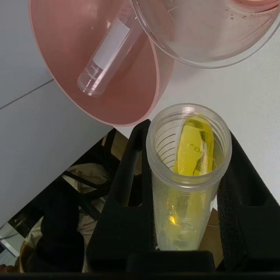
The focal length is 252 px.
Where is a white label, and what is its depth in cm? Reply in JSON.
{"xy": [107, 54], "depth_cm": 24.1}
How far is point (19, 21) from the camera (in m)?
0.304
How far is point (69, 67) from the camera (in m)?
0.279
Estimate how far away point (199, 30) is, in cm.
23.7
